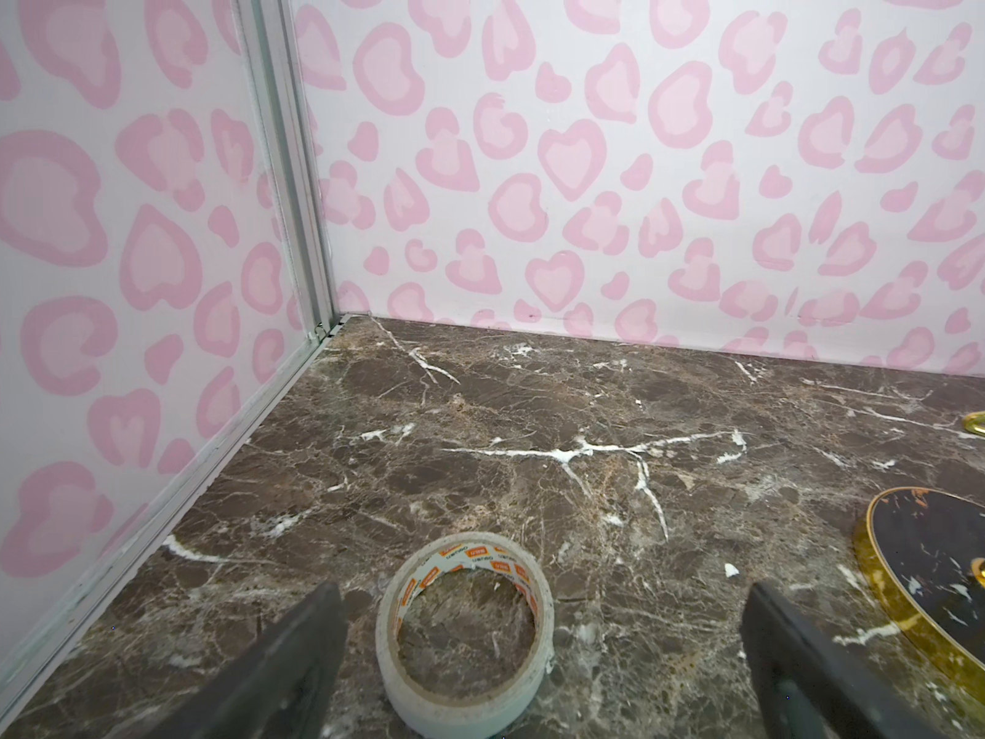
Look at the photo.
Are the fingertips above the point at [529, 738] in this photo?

yes

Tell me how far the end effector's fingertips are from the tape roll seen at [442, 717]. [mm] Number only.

137

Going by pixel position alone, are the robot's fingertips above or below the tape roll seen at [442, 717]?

above

